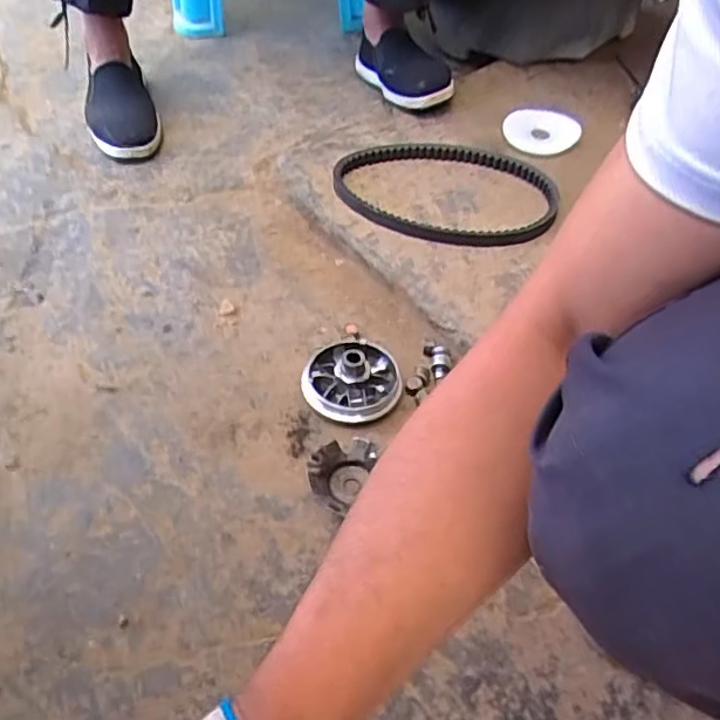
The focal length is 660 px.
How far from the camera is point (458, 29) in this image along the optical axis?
1062 mm

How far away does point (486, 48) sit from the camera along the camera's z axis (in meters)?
1.080

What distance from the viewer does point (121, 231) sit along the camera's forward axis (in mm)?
881

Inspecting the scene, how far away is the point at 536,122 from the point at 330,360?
506 millimetres

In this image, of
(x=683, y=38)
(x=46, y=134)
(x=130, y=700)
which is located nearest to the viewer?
(x=683, y=38)

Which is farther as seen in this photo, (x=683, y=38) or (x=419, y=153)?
(x=419, y=153)

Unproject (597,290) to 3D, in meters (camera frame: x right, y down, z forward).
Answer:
(0.110, -0.032, 0.308)

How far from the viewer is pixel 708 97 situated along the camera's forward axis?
258 mm

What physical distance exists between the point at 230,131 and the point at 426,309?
482 millimetres

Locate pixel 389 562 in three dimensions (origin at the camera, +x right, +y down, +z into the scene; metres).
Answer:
(0.013, 0.090, 0.290)

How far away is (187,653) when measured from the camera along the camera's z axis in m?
0.520

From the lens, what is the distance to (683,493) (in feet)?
0.600

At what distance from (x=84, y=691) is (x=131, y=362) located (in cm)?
34.5

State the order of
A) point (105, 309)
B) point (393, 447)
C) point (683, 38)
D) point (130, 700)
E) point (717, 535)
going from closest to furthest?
1. point (717, 535)
2. point (683, 38)
3. point (393, 447)
4. point (130, 700)
5. point (105, 309)

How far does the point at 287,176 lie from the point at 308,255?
0.446 ft

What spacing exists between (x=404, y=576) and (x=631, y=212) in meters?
0.187

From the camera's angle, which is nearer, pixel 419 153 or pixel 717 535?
pixel 717 535

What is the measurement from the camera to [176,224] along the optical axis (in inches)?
35.10

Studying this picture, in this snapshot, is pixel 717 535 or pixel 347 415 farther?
pixel 347 415

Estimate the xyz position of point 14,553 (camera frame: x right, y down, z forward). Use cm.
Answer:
(-30.4, 17.0, 57.1)

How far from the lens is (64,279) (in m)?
0.818

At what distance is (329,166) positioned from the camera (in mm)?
911

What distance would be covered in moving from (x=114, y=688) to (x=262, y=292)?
1.516 feet
